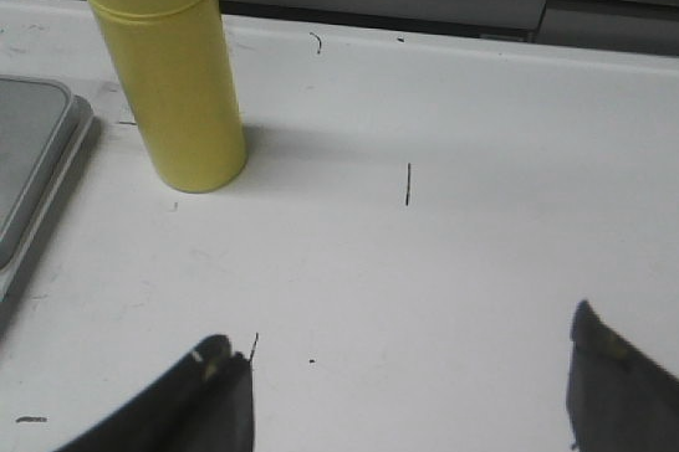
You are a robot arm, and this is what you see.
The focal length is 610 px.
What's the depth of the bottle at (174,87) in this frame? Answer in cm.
33.2
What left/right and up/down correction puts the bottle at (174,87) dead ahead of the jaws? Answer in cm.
left by 12.3; up by 1.5
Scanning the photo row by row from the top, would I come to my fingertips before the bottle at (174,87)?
no
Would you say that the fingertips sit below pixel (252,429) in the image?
no
